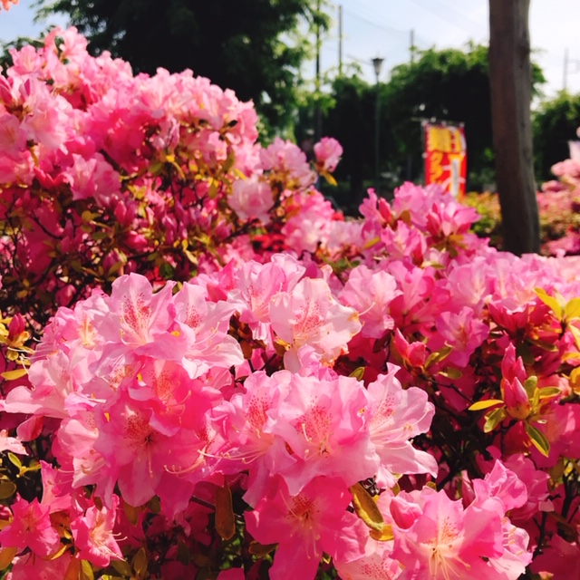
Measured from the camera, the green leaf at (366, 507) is fifty-three centimetres away.
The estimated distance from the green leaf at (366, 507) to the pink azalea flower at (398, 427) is five centimetres.
